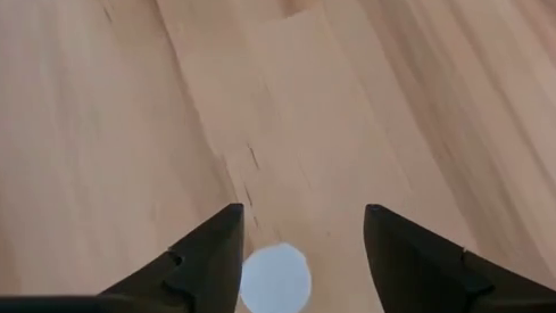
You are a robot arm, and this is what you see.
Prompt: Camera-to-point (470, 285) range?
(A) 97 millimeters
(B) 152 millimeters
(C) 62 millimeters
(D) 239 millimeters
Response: C

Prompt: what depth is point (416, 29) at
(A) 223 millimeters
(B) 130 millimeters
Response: A

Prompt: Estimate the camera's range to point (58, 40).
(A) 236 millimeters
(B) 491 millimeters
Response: A

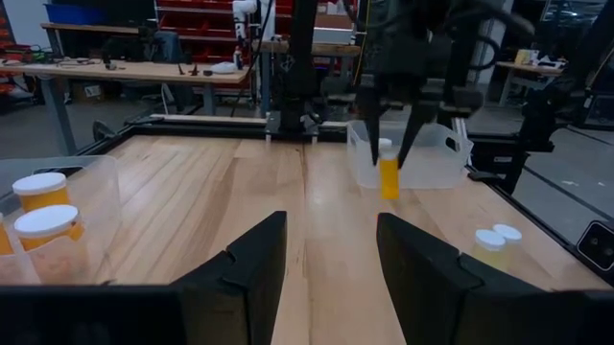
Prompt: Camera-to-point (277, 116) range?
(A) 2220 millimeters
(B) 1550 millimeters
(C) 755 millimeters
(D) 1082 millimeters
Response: C

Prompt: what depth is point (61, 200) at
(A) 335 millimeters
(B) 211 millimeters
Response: A

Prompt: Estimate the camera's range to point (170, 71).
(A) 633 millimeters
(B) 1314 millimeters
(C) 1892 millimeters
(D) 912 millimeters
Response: C

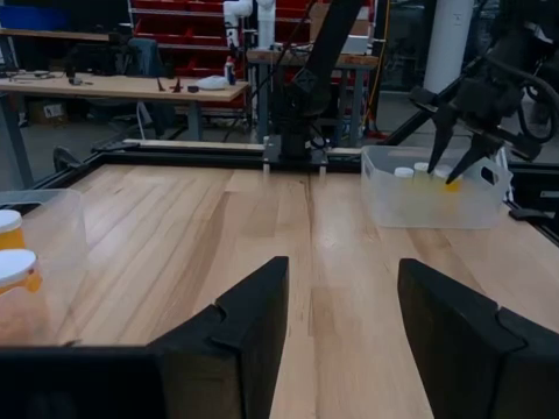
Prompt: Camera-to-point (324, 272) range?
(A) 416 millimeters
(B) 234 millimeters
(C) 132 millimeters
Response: A

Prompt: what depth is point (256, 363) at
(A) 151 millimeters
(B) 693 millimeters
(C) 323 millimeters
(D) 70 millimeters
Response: D

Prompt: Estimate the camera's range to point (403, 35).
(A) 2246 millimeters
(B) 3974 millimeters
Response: B

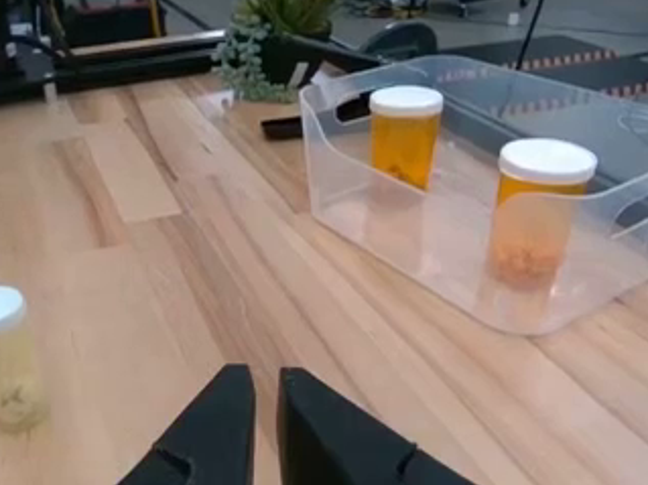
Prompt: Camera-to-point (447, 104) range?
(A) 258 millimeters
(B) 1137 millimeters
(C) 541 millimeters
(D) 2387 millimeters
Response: C

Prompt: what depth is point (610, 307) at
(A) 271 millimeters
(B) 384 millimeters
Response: B

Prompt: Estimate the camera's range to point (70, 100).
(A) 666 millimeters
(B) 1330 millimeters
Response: A

